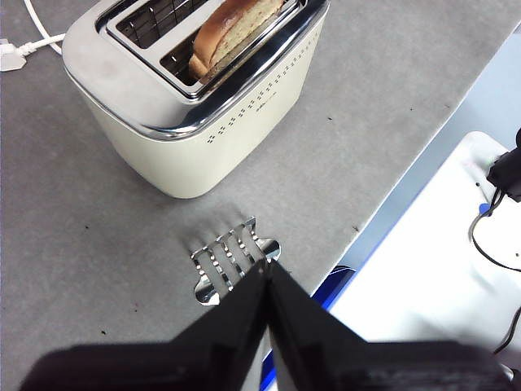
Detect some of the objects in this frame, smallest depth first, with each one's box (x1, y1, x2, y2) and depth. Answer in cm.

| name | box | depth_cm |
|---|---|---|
| bread slice | [189, 0, 284, 79] | 28.4 |
| cream toaster | [63, 0, 329, 199] | 31.1 |
| white power plug | [0, 34, 65, 72] | 48.5 |

